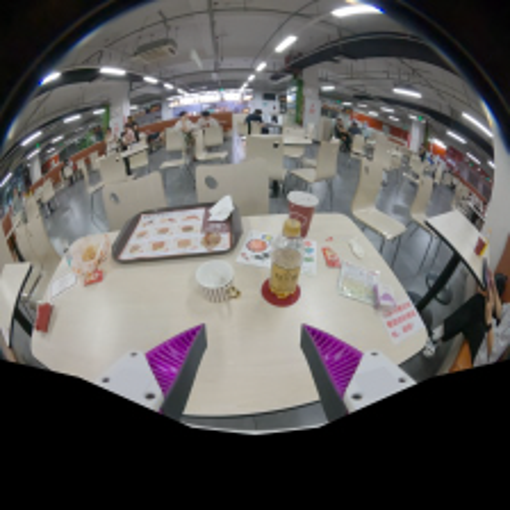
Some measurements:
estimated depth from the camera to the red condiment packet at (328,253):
55.3 centimetres.
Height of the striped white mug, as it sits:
6.0 centimetres.
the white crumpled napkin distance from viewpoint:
67.1 centimetres.
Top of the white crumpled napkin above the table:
4.4 centimetres.
